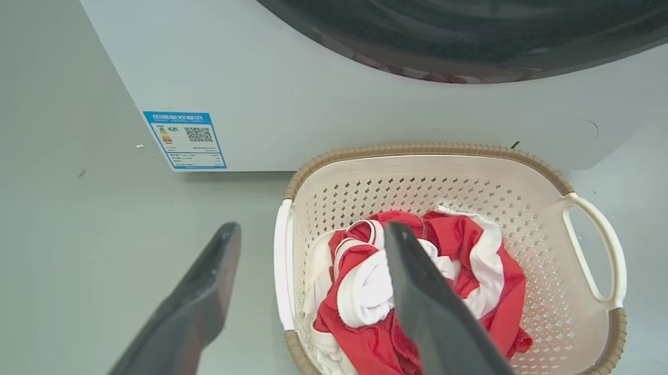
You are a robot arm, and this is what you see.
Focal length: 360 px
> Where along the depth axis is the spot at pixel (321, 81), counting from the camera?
It's roughly 34.6 centimeters from the lens.
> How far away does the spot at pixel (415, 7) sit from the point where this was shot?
I'd estimate 26.2 centimeters.
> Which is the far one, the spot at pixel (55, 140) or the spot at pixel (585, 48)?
The spot at pixel (55, 140) is the more distant one.
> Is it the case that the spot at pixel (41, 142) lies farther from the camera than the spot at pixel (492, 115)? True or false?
true
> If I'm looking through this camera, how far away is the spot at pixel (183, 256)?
Roughly 43.1 centimeters.
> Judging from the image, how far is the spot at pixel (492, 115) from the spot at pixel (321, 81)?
Approximately 19.0 centimeters.
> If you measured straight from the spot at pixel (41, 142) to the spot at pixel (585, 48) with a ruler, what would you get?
Somewhere around 65.0 centimeters.
